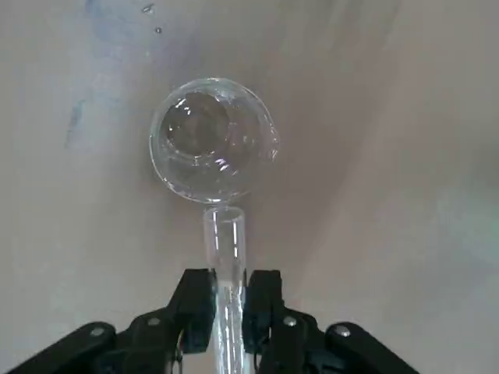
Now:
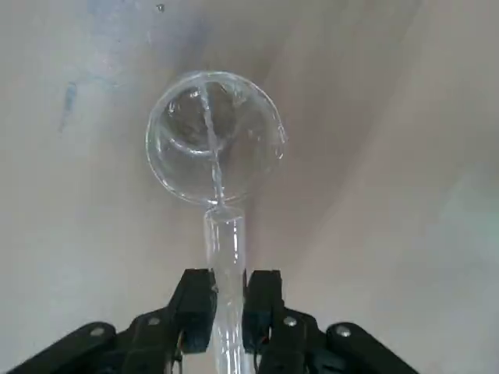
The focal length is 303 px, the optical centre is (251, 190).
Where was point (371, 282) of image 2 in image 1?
[373, 284]
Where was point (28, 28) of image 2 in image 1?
[38, 53]
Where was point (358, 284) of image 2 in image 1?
[360, 287]
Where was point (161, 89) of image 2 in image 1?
[159, 103]
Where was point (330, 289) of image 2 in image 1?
[334, 293]
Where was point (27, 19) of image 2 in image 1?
[37, 46]
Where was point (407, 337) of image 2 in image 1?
[415, 341]
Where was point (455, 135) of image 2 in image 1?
[439, 134]
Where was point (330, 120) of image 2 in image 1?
[320, 125]
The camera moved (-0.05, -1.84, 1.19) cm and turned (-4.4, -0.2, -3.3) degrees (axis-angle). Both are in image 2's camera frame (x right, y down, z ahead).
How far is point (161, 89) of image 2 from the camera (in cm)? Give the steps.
In image 1: (159, 103)
Lens distortion: small
Corrected for the turn = (159, 103) rotated by (4.4, 0.2, 3.3) degrees = (164, 72)
Shift in y = 72 - 89 = -17 px
Pixels from centre = 72 - 190 = -118 px
Depth = (focal length × move down - pixels from centre × move ahead) / shift = (303 × (-1.84) - (-118) × 1.19) / (-17) = (-557.52 - (-140.42)) / (-17) = -417.1 / (-17) = 24.5 cm
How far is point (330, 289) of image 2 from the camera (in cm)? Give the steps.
In image 1: (334, 293)
Lens distortion: small
Corrected for the turn = (334, 293) rotated by (4.4, 0.2, 3.3) degrees = (328, 272)
Shift in y = 272 - 289 = -17 px
Pixels from centre = 272 - 190 = 82 px
Depth = (focal length × move down - pixels from centre × move ahead) / shift = (303 × (-1.84) - 82 × 1.19) / (-17) = (-557.52 - 97.58) / (-17) = -655.1 / (-17) = 38.5 cm
